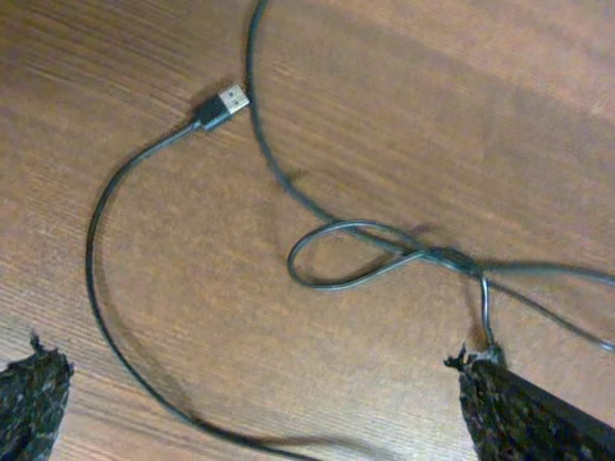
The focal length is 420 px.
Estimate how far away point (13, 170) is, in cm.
22.4
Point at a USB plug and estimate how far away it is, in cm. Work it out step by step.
Position in the image: (217, 109)
Opposite edges: (197, 123), (244, 92)
Apparent size = sqrt((244 - 197)^2 + (123 - 92)^2) = 56 px
Real size ≈ 3.1 cm
Distance from the camera = focal length * real size / apparent size = 420 * 3.1 / 56 = 23.2 cm
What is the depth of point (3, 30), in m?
0.23
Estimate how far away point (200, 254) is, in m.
0.23
